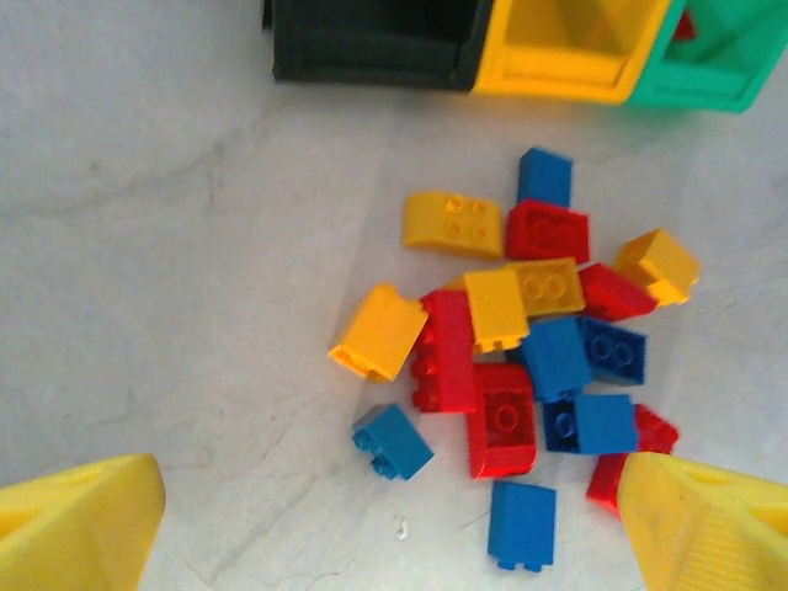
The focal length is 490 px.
With the camera held level facing south, which way from centre lies the yellow brick at (550, 289), west or east?
Answer: west
Starting at the yellow brick at (550, 289) and applying the offset to the blue brick at (384, 434) twice, on which side of the blue brick at (384, 434) do you land, right or left?
Answer: left
